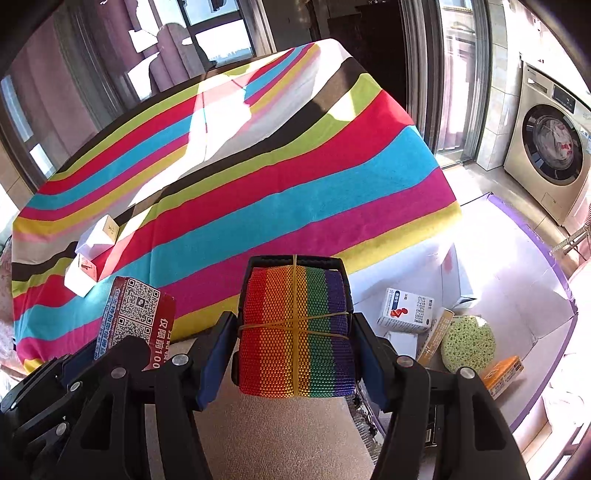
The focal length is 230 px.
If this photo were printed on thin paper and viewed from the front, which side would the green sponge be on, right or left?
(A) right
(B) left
A
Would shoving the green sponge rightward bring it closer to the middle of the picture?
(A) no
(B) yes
A
